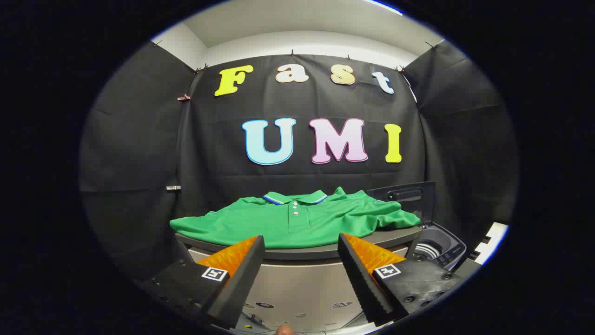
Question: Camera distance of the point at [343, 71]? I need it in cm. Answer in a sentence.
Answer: Relative to the camera, the point at [343, 71] sits at a depth of 88 cm.

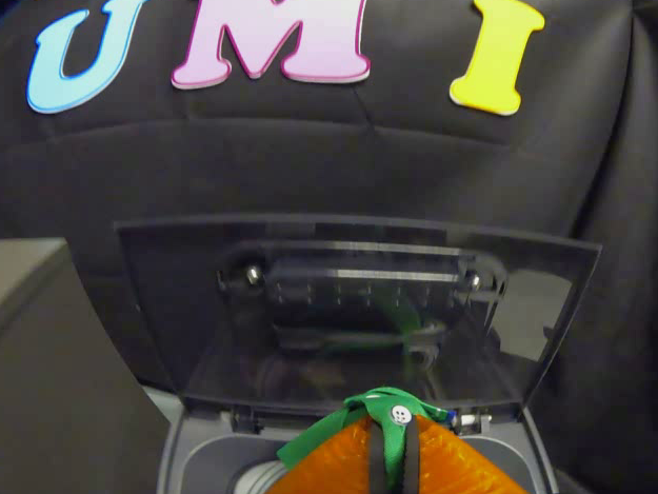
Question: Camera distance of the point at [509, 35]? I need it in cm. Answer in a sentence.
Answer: Relative to the camera, the point at [509, 35] sits at a depth of 49 cm.

